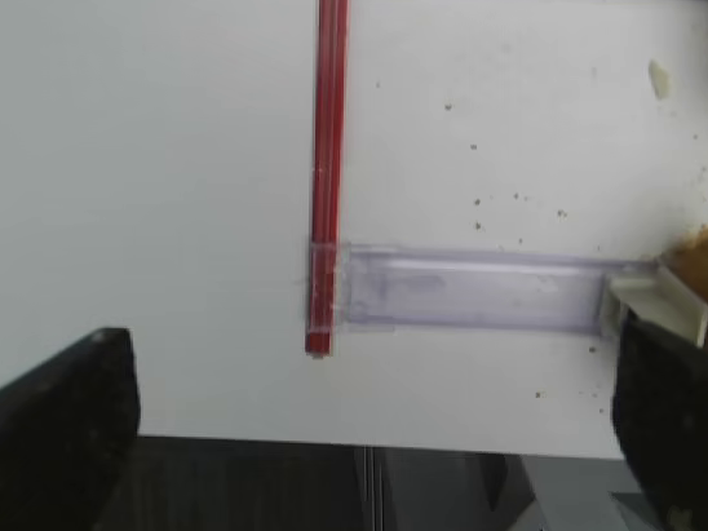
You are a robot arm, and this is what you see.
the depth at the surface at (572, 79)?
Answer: about 23.2 cm
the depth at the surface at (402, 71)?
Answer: about 23.1 cm
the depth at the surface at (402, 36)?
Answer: about 22.7 cm
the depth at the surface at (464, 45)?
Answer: about 22.8 cm
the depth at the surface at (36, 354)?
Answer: about 27.9 cm
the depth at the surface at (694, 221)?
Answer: about 25.2 cm
